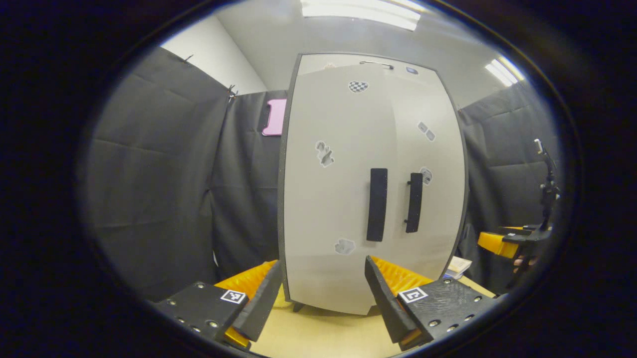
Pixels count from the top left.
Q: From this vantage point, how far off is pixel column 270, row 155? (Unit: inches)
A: 34.1 in.
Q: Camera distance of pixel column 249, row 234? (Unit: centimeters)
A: 81.1 cm.
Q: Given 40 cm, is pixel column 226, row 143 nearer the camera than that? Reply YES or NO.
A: NO.
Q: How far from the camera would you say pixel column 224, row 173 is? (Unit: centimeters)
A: 83.4 cm.
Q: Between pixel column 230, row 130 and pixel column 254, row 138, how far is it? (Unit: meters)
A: 0.188 m.
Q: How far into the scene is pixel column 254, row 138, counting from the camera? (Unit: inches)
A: 34.0 in.
